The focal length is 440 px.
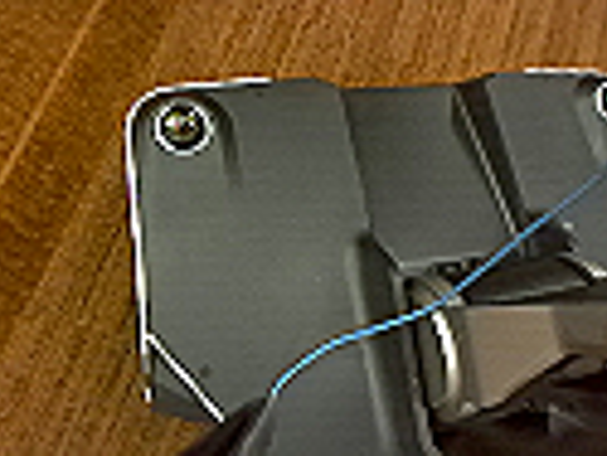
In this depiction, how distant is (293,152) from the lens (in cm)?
46.2

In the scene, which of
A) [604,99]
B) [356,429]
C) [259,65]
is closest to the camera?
[356,429]

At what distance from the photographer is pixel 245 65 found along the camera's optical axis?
0.77 metres

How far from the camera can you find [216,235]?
42.9cm

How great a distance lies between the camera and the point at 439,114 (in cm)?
55.4

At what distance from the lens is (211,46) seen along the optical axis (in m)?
0.77

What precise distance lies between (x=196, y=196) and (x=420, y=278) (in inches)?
8.98

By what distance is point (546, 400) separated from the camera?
29.4cm

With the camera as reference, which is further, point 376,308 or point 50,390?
point 50,390

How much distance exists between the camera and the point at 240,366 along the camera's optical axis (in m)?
0.40

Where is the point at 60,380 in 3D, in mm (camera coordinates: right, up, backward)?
(-345, -219, -656)

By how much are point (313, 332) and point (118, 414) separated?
41.0 centimetres

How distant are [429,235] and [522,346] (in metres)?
0.20

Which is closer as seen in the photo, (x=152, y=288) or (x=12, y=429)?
(x=152, y=288)

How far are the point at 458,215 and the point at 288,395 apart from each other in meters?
0.28

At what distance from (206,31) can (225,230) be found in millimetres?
486

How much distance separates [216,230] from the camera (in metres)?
0.43

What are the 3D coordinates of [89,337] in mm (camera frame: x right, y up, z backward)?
(-312, -161, -670)

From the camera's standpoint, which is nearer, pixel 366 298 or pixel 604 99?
pixel 366 298

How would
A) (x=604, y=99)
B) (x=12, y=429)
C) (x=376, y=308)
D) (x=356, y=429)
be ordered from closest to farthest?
(x=356, y=429) < (x=376, y=308) < (x=604, y=99) < (x=12, y=429)

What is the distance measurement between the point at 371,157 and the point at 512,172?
6.73 inches

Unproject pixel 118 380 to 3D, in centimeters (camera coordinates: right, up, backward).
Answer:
(-26.8, -22.4, -66.5)

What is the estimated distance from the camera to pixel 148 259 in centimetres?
41.6
